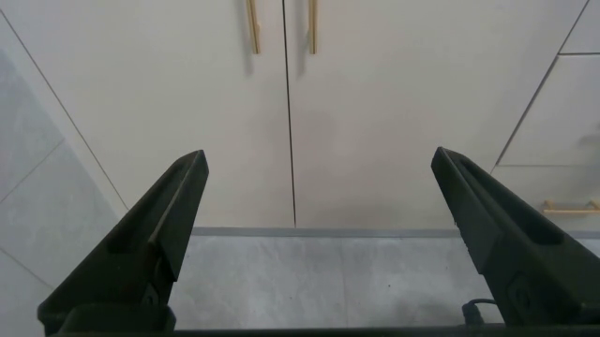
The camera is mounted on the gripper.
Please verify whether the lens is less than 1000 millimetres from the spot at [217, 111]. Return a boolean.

true

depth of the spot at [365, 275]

775 millimetres

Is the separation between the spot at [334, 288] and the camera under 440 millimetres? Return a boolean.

false

